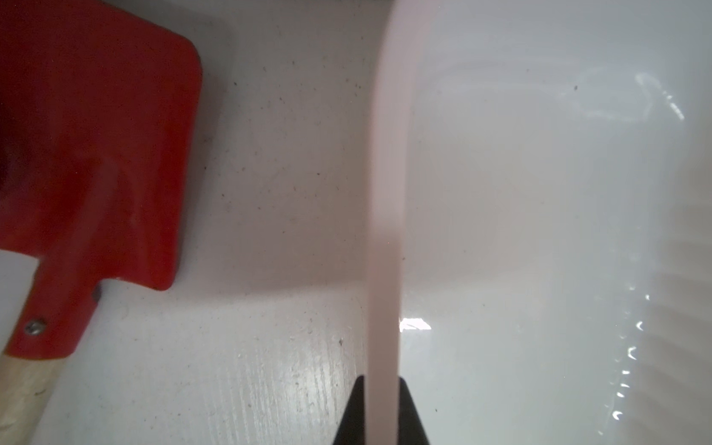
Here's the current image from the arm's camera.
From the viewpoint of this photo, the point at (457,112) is eleven centimetres away.
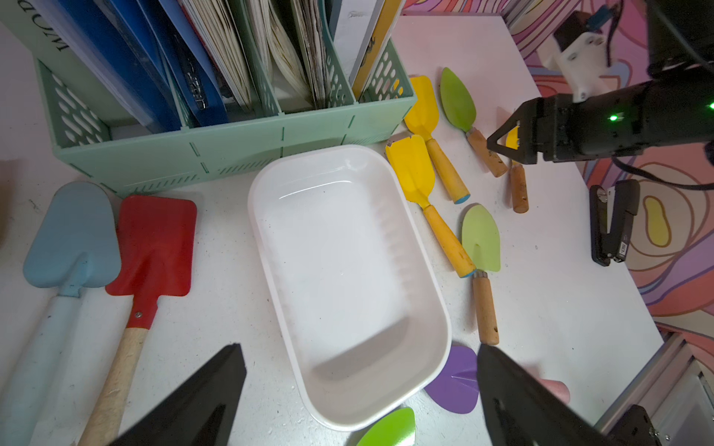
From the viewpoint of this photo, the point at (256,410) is twenty-five centimetres away.
